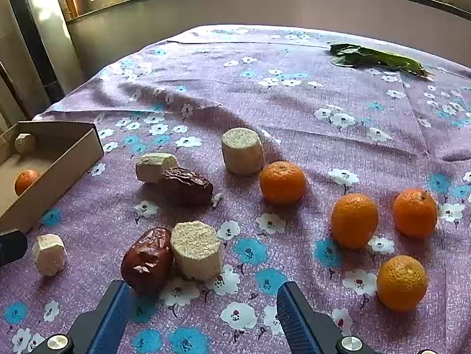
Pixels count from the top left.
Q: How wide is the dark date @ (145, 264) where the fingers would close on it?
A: About 3.0 centimeters.
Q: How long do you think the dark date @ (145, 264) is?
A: About 4.6 centimeters.
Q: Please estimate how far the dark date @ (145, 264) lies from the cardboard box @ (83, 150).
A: About 17.6 centimeters.
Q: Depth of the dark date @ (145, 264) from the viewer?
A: About 17.1 centimeters.
